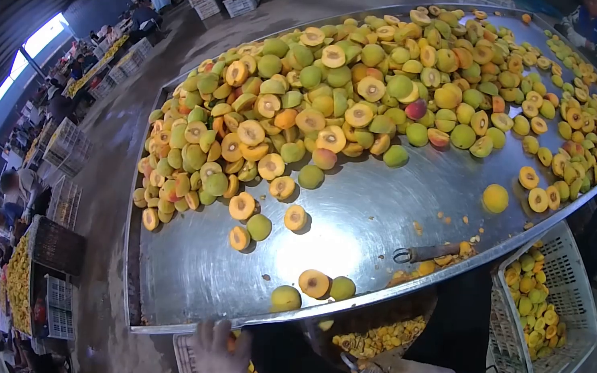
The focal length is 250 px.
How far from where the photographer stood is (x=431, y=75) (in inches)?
21.19

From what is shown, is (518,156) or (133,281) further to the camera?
(133,281)

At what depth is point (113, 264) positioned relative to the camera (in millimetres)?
1271

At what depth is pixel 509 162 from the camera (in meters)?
0.468

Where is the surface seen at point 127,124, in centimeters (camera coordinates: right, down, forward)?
(-183.3, -67.3, 210.4)

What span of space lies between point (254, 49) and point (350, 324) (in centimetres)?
95.2

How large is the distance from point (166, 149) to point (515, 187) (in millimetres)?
990

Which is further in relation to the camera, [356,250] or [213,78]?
[213,78]

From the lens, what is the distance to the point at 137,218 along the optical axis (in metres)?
0.731

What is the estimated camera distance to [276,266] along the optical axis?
0.536 meters

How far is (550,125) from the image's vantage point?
0.450 meters

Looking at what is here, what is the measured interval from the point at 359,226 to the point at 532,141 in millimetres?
566

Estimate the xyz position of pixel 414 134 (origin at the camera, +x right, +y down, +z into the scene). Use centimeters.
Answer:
(28.4, -13.3, 55.2)

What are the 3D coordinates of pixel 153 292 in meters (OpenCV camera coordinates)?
(-0.448, 0.310, 0.600)

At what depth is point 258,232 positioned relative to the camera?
570mm

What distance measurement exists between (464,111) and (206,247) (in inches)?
30.87

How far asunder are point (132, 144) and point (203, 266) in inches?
78.52

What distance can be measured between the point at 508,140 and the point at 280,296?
733 mm

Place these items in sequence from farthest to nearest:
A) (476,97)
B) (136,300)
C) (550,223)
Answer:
(136,300) > (476,97) > (550,223)

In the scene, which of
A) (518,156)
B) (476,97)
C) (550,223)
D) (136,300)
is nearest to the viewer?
(550,223)

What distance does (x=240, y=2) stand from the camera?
2357mm

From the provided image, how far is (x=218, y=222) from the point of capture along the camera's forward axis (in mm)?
636
